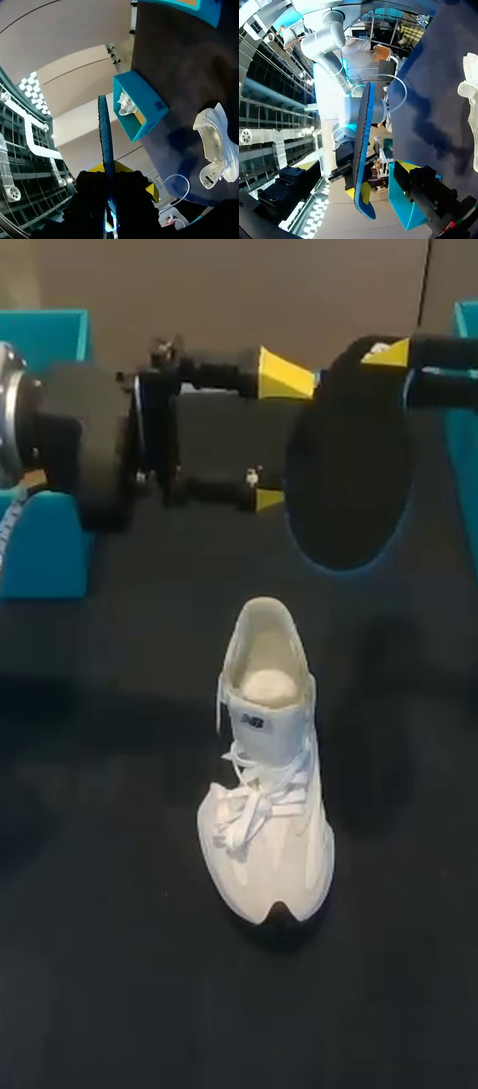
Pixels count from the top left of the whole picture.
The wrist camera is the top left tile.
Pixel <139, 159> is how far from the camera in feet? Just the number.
6.4
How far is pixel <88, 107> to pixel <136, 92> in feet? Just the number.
5.8
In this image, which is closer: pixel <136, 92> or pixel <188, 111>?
pixel <188, 111>
